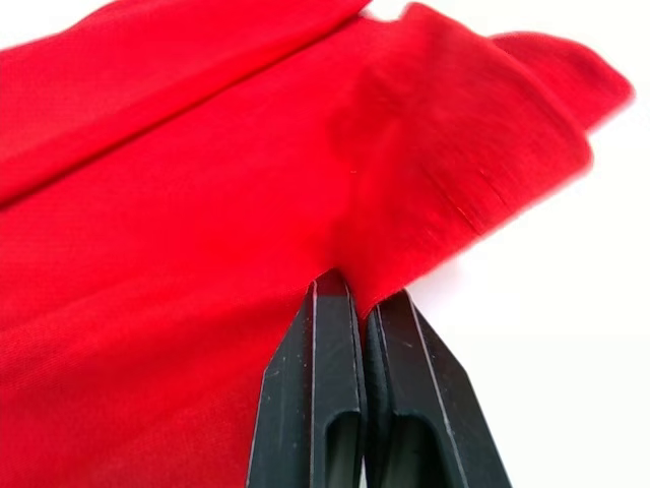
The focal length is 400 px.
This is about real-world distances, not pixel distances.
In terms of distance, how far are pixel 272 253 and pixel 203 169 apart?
42 millimetres

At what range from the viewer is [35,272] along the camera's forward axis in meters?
0.11

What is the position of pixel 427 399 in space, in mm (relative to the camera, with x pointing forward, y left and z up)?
(57, -15, -23)

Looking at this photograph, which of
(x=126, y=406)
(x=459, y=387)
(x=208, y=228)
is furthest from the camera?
(x=208, y=228)

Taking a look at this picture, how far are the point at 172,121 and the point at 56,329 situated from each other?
0.247ft

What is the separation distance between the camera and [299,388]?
60 mm

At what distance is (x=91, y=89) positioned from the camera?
0.443ft

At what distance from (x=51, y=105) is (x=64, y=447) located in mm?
106

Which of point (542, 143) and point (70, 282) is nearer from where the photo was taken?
point (542, 143)

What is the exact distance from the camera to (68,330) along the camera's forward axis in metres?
0.10

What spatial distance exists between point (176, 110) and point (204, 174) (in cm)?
3.1

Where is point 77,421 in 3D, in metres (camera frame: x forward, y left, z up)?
(0.089, 0.055, -0.040)

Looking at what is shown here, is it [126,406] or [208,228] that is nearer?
[126,406]

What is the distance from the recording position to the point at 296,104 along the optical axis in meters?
0.14

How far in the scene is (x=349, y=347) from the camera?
0.07m

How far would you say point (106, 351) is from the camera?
0.311 feet

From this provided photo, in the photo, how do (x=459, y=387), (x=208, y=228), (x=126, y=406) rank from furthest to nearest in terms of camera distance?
(x=208, y=228) > (x=126, y=406) > (x=459, y=387)

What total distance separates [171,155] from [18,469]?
0.09 meters

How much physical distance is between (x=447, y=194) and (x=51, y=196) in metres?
0.12

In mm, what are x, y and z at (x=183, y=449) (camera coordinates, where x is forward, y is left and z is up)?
(83, 29, -43)

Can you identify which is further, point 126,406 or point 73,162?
point 73,162

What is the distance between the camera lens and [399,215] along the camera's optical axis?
76 millimetres

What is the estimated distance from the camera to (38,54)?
0.14 meters
